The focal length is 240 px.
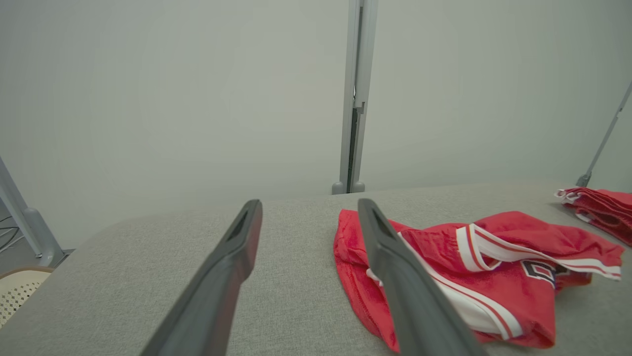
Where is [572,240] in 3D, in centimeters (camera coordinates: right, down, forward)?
(27.1, 5.2, 24.2)

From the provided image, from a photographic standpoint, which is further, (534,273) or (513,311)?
(534,273)

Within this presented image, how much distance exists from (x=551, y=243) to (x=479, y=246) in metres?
0.074

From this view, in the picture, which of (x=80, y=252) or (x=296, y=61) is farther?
(x=296, y=61)

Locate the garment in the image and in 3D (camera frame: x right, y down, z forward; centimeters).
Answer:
(493, 266), at (18.1, 7.8, 24.0)

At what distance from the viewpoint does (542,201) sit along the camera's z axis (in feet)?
1.532

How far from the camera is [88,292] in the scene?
283 millimetres

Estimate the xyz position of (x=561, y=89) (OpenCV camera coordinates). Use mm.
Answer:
(841, -344, 781)

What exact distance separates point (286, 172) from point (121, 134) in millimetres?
471

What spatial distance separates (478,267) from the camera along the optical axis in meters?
0.239

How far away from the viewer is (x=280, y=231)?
1.255 ft

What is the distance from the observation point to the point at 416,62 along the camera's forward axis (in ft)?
2.249

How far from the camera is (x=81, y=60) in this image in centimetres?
55.3

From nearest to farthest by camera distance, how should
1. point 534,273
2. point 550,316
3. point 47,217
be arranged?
point 550,316, point 534,273, point 47,217

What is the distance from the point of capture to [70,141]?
628 millimetres

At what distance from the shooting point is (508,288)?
0.758ft

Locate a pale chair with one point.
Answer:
(20,292)

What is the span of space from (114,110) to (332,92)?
58.7 cm

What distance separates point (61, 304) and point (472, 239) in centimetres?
47.1
